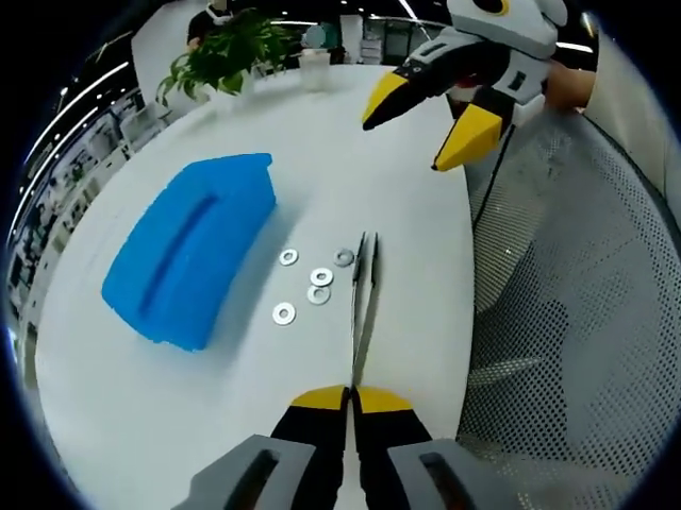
The surface at [190, 367] lies at a distance from the surface at [254, 281] of about 9cm.
The distance between the lens and the surface at [364, 228] is 19cm.
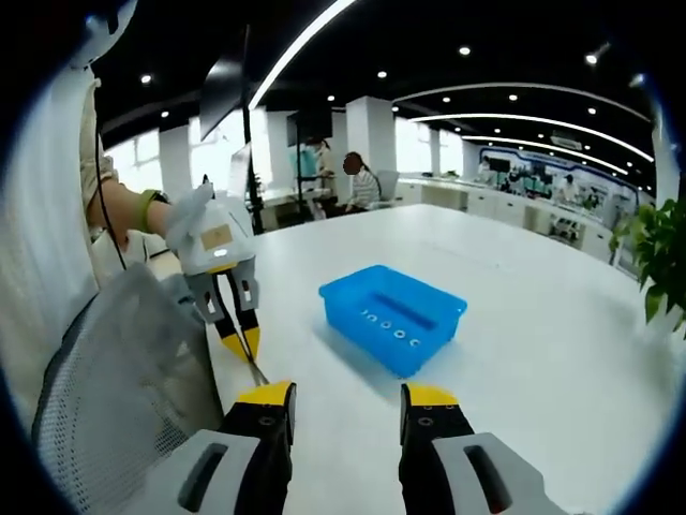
The surface at [337, 367] lies at a distance from the surface at [376, 225] of about 64cm.
The distance between the lens and the surface at [337, 367] is 25cm.
